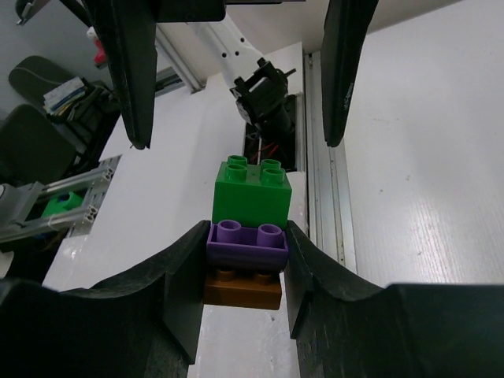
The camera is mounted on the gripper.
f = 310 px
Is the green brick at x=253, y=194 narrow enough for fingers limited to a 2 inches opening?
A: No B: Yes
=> B
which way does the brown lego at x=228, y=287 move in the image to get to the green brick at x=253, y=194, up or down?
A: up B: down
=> A
